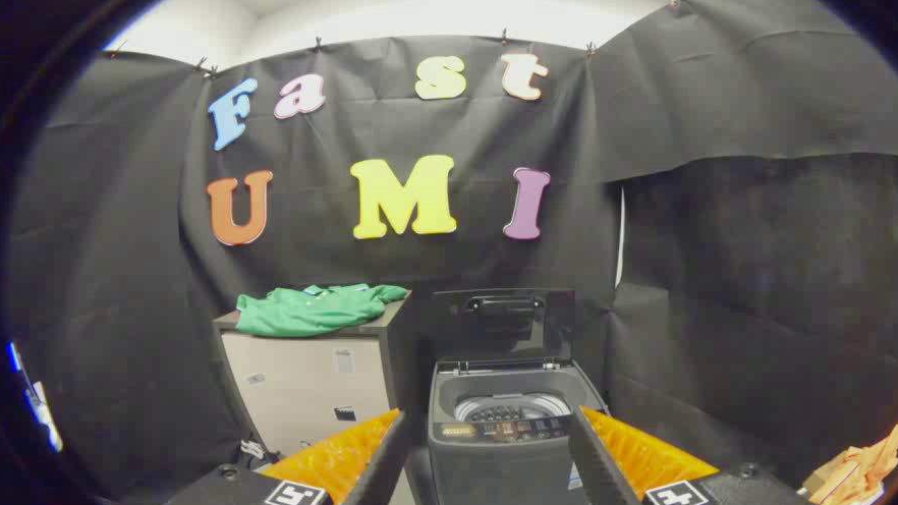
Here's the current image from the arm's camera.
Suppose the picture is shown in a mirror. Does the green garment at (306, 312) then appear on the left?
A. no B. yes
A. no
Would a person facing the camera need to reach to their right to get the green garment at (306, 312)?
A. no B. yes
B. yes
